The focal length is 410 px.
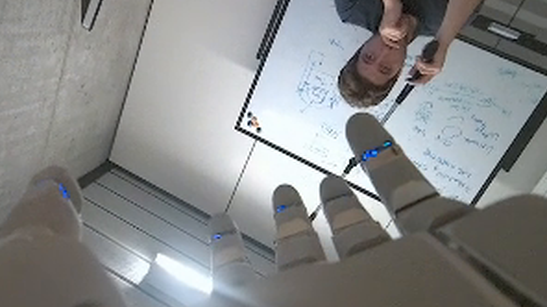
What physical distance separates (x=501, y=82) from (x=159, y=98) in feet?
5.74

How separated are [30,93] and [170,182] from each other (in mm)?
1169

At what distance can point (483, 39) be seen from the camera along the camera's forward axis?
201.0 cm

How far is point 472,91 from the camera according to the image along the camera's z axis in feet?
6.69

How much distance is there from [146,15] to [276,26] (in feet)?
2.84

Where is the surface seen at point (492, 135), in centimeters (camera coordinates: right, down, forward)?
(93.7, -7.2, 206.9)

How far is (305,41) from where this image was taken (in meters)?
2.06

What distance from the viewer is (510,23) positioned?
219.7cm

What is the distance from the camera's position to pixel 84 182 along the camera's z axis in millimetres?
2322

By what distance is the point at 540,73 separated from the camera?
6.536 feet

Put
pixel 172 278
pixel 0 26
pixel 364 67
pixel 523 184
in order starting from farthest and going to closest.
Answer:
pixel 523 184
pixel 172 278
pixel 364 67
pixel 0 26

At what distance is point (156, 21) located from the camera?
2390 mm

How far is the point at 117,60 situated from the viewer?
7.334 feet

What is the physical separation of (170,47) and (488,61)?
159.9cm

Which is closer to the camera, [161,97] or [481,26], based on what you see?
[481,26]

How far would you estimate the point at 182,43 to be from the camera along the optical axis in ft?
7.88

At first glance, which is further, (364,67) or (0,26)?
(364,67)

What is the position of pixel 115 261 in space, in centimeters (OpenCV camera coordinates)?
(-78.6, 49.0, 190.0)

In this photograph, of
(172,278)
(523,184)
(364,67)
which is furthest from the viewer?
(523,184)

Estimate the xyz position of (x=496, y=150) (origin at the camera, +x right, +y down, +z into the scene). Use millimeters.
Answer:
(958, -11, 2082)

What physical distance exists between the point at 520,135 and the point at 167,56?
5.934ft

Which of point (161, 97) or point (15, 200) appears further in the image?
point (161, 97)

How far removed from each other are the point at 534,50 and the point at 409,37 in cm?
71.2
